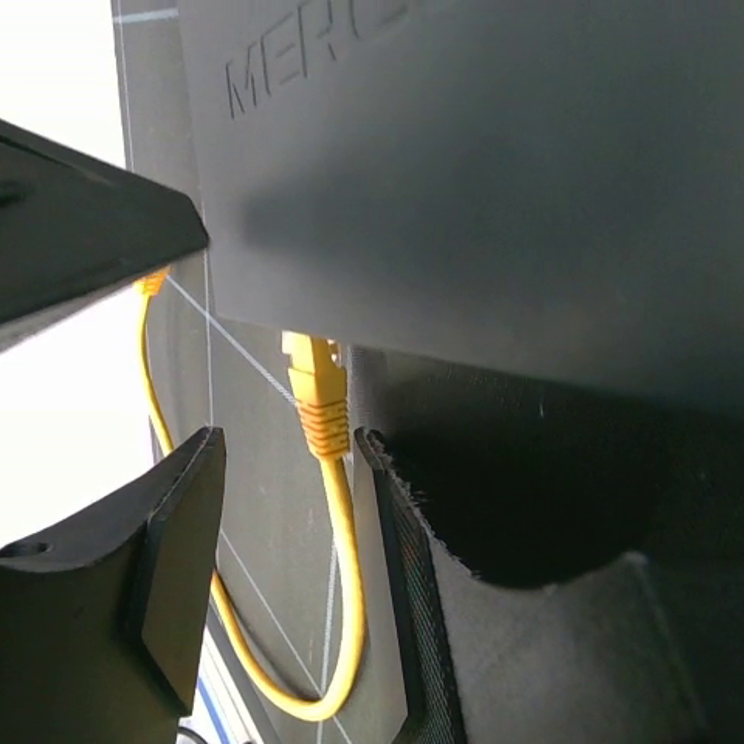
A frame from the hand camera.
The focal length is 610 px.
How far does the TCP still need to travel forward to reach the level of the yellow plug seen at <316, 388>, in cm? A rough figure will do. Around 1 centimeter.
